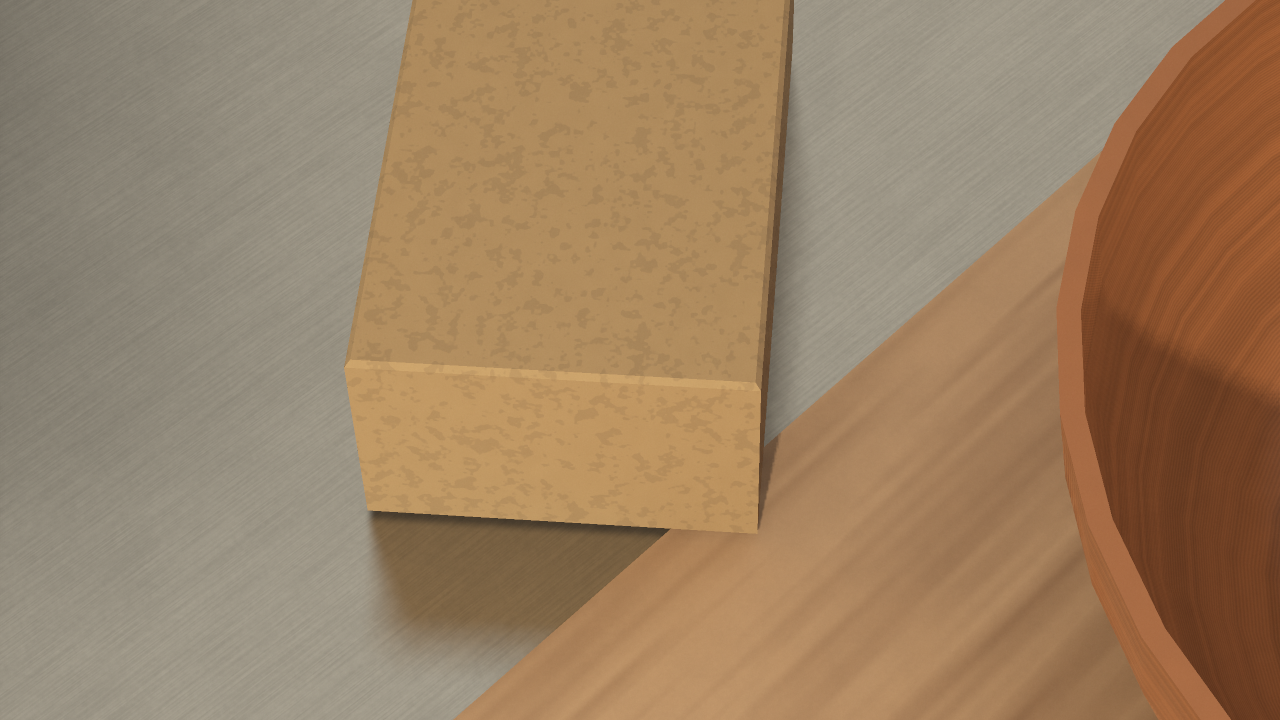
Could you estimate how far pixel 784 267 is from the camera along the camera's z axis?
44.0 centimetres

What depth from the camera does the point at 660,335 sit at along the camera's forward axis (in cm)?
38.7

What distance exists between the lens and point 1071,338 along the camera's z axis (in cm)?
34.9

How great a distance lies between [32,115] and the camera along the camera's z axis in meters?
0.463

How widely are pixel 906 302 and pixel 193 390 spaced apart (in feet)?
0.356

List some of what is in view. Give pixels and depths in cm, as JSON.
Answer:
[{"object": "box", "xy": [575, 263], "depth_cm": 39.5}]

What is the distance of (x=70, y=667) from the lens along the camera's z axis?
39.9 centimetres

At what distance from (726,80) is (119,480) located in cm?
10.6

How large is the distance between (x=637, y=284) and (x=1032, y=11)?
0.114m

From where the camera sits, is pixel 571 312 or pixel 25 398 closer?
pixel 571 312

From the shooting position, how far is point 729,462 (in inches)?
15.58

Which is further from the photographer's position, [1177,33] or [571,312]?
[1177,33]

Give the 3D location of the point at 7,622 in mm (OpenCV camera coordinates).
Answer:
(-89, 37, 403)

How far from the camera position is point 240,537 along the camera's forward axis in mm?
412

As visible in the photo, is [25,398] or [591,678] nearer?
[591,678]

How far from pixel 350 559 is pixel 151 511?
0.101 ft

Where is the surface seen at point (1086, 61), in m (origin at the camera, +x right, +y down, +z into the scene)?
(0.073, -0.049, 0.466)

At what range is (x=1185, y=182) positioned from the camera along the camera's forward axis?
0.388m
